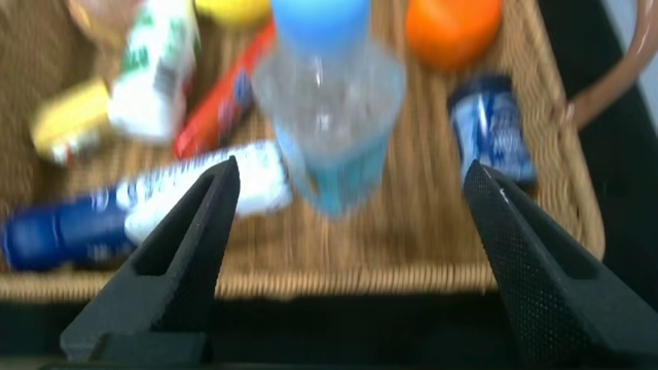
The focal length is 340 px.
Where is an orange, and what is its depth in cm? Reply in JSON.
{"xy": [453, 26], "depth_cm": 25.5}
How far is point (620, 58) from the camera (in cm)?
29.9
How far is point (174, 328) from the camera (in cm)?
7.2
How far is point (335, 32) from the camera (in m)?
0.114
